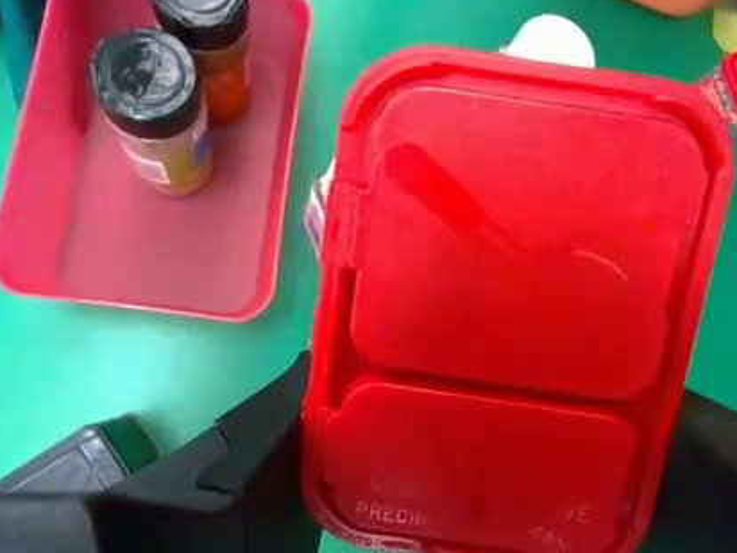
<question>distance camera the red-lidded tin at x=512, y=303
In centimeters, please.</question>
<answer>7.0cm.</answer>
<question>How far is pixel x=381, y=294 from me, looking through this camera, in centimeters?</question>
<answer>Estimated at 7.2cm.</answer>
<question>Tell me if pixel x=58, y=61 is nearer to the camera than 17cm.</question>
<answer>no</answer>
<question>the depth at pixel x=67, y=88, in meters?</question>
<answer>Roughly 0.316m from the viewpoint.</answer>
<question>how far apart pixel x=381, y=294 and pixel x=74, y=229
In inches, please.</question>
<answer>About 12.4in.</answer>
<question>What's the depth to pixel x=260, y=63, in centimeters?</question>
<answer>It's 37.2cm away.</answer>
